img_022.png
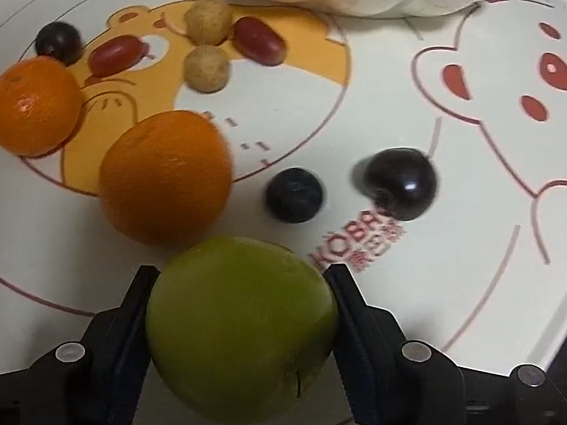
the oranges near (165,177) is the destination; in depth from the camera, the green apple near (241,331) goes farther
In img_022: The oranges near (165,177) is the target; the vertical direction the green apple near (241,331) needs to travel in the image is up.
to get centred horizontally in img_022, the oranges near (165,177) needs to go right.
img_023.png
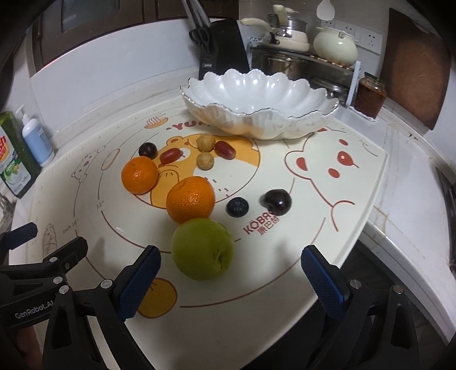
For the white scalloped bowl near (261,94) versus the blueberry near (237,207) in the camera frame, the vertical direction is up.
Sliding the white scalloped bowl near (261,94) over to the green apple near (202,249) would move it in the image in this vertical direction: down.
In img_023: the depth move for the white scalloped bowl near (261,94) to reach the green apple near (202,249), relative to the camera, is closer
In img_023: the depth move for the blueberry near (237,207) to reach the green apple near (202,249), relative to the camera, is closer
